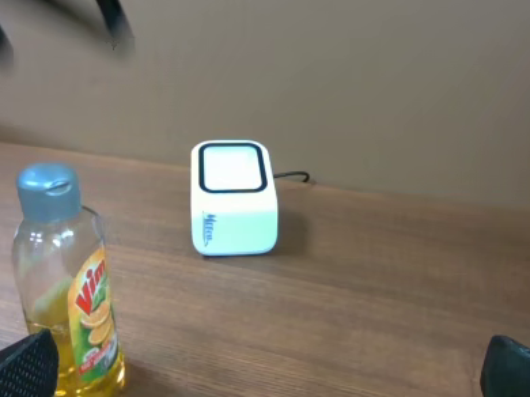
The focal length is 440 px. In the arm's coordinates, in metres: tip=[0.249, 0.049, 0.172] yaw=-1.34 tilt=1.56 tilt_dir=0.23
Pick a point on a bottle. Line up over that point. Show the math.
Bottle: at (59, 249)
Where the gripper would land: below the image
Error right in the image ≈ -0.115 m
Error up in the image ≈ 0.135 m
Image right, in the arm's axes = (cos(yaw), sin(yaw)) = (cos(-1.34), sin(-1.34)) = (0.229, -0.973)
Image up, in the arm's axes = (-sin(yaw), cos(yaw)) = (0.973, 0.229)
Move = error right × image right + error up × image up = -0.115 × (0.229, -0.973) + 0.135 × (0.973, 0.229) = (0.105, 0.143) m
New position = tip + move = (0.249, 0.049) + (0.105, 0.143) = (0.354, 0.192) m
Distance to move = √(0.105² + 0.143²) = 0.177 m
Lined up before moving (within 0.02 m)? 0.177 ≥ 0.02, so no
